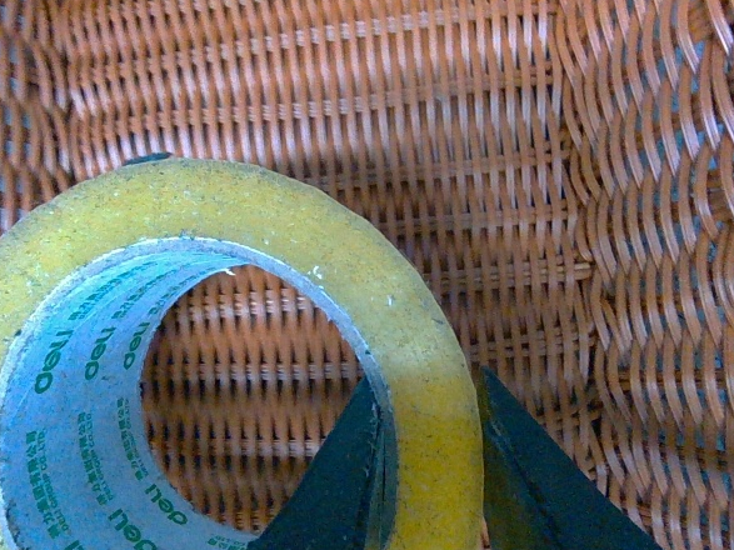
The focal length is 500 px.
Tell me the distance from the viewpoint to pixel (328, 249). 86 millimetres
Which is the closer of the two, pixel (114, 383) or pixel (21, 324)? Pixel (21, 324)
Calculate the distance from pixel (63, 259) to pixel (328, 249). 47 millimetres
